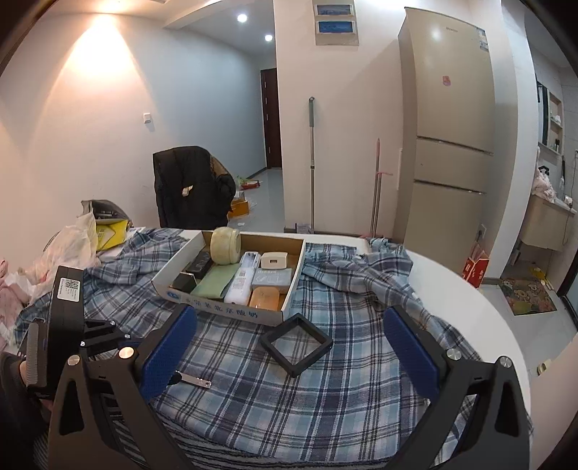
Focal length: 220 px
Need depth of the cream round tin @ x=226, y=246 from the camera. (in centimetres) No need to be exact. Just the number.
39
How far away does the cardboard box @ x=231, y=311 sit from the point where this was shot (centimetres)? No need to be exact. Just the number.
30
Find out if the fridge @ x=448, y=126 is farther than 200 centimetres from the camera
No
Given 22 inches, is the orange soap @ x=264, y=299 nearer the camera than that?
Yes
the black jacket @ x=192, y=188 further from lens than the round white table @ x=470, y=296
Yes
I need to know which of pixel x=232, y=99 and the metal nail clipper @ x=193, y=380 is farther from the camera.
pixel x=232, y=99
